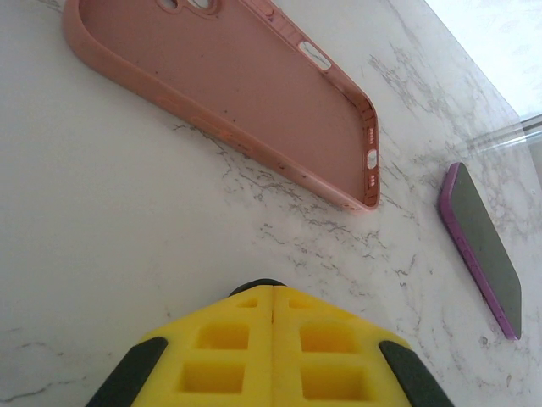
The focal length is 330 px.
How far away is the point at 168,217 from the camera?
0.102 m

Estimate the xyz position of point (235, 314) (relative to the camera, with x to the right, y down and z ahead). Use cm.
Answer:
(-0.8, 2.5, 7.4)

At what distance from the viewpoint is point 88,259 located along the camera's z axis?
0.276 ft

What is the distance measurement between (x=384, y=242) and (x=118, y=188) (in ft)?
0.460

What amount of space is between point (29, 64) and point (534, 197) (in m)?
0.657

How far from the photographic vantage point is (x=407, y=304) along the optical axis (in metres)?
0.182

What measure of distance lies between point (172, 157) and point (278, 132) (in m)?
0.052

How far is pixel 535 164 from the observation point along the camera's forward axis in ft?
2.101

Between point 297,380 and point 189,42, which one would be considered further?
point 189,42

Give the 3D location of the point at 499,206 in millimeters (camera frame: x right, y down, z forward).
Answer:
(256, 5, 367)

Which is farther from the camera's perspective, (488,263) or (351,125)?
(488,263)

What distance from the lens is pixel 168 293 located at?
0.314 feet

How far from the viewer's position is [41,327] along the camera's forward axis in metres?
0.074

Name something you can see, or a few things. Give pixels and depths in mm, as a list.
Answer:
- pink case [229, 94]: 130 mm

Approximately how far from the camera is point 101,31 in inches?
3.93

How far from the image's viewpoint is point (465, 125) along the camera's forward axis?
14.07 inches

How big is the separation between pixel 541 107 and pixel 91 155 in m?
0.776

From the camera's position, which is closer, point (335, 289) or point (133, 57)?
point (133, 57)
